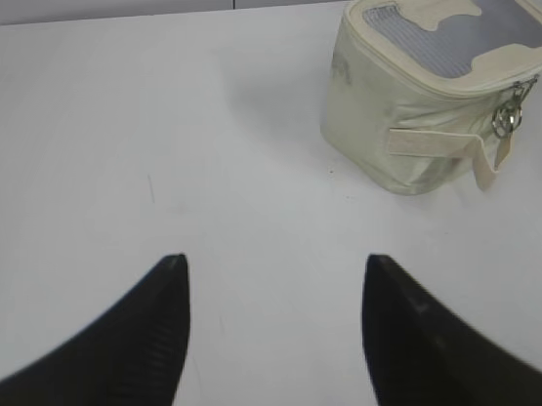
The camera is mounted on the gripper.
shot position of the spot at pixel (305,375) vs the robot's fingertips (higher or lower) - lower
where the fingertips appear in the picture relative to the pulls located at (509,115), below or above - below
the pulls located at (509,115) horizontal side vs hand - right
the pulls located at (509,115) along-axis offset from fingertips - 0.337 metres
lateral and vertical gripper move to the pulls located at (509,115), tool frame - right by 0.223 metres; down by 0.051 metres
